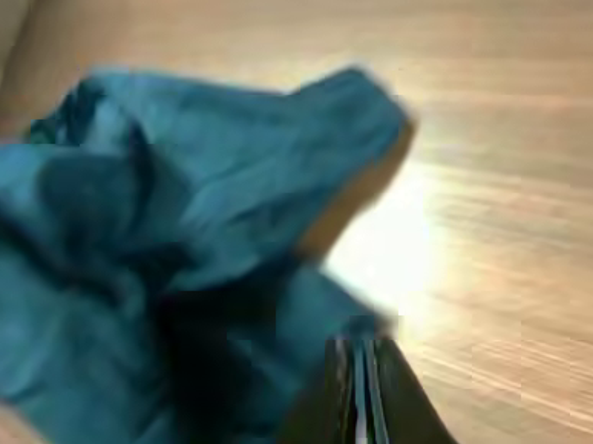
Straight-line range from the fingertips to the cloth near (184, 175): 408 mm.
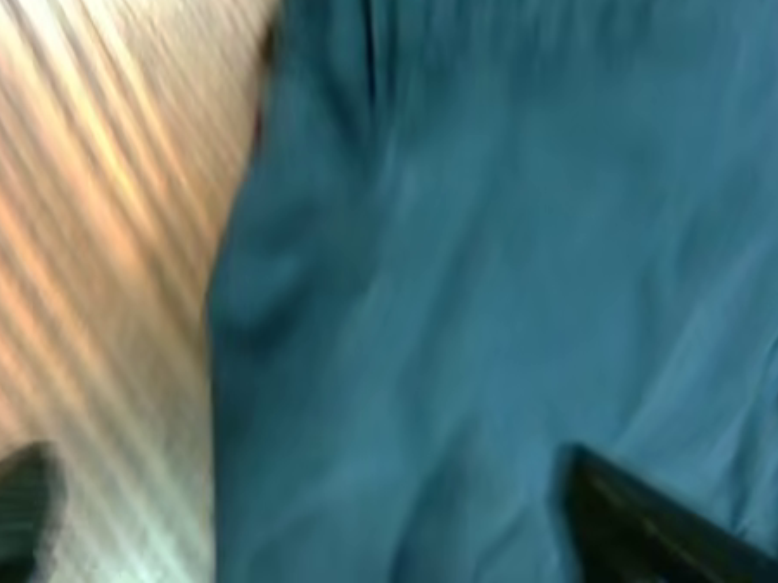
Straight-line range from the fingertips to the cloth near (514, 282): 92 mm.
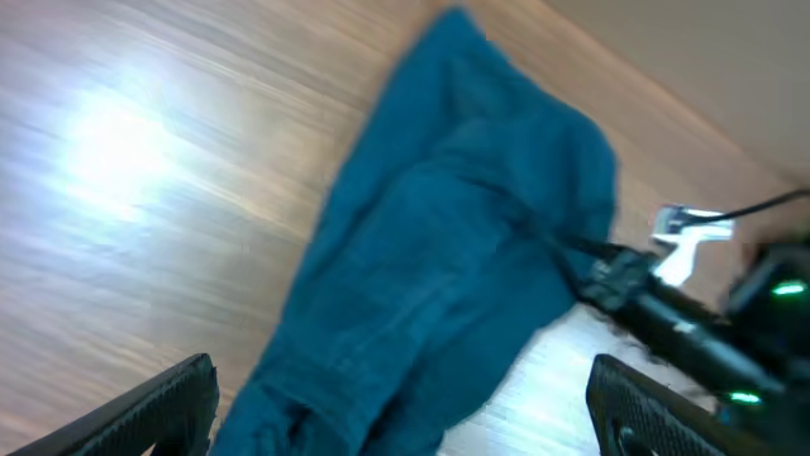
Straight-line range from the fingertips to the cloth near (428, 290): 281 mm.
